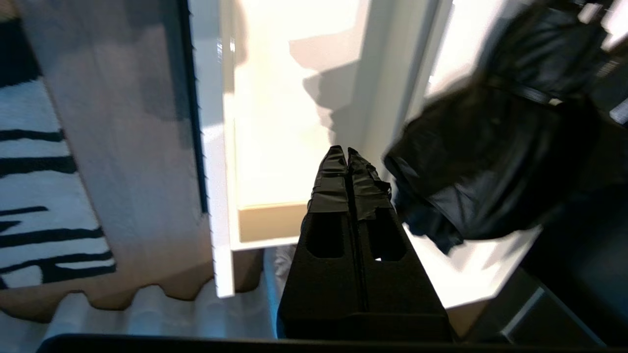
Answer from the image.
nearest to cam (the umbrella at (x=490, y=161)|the drawer at (x=279, y=122)) - The umbrella.
farther from viewpoint point (x=385, y=20) vs point (x=318, y=146) - Point (x=318, y=146).
estimated depth of point (x=399, y=116) - 34 cm.
point (x=367, y=95) z distance from camera - 41 cm.
Distance (the umbrella at (x=490, y=161), the drawer at (x=279, y=122)) - 24 cm.
